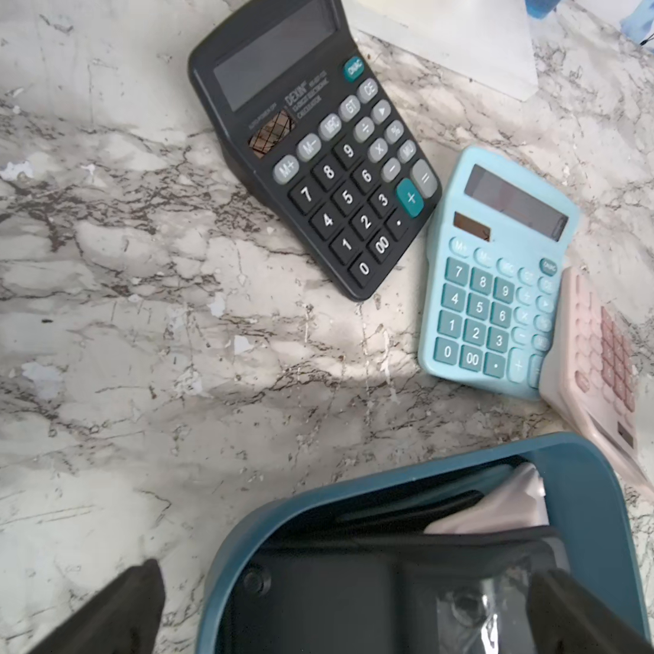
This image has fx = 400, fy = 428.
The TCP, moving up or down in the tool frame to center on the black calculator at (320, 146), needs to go 8.8 cm up.
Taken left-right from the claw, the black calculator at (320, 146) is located 1.3 cm left.
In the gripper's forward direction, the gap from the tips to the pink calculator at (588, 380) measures 18.6 cm.
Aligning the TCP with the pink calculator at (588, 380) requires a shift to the right.
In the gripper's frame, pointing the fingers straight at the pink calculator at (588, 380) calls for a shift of 17.5 cm right and 5.1 cm down.
